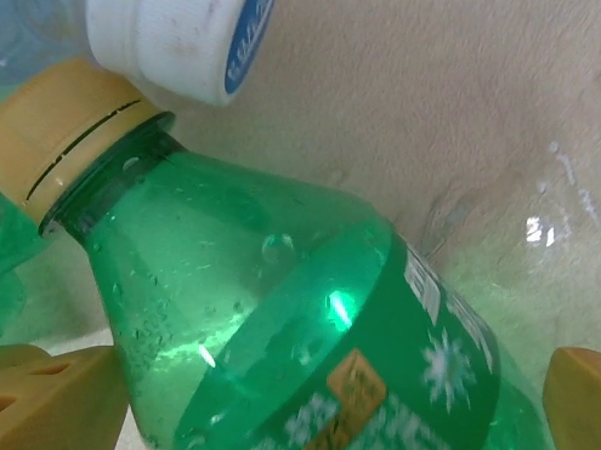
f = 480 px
(1) To line the yellow cap at (74, 109) up vertically with the blue label at (253, 23) in the picture, must the yellow cap at (74, 109) slide to the right?
Solution: Yes
(2) Suppose the image is rotated so its left edge becomes the top edge. Would the yellow cap at (74, 109) be below or above the green bottle at (299, 354)?
Solution: Above
